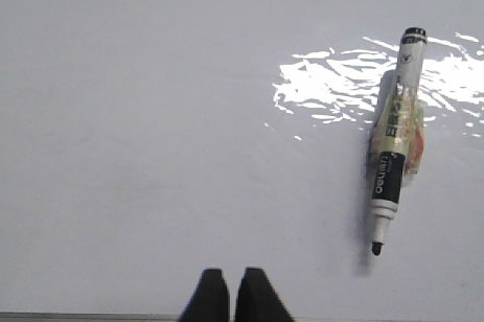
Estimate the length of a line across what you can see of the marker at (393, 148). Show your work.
True size ≈ 13.5 cm
Edges: (380, 253), (408, 29)
Apparent size = √((408 - 380)² + (253 - 29)²) = 226 px
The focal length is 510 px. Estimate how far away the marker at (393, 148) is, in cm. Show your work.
Distance = focal length · true size / apparent size = 510 · 13.5 / 226 = 30.5 cm
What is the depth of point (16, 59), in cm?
34.1
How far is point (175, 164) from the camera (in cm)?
31.5
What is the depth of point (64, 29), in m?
0.349
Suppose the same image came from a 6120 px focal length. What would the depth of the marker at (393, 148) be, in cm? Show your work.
Distance = focal length · true size / apparent size = 6120 · 13.5 / 226 = 365.6 cm
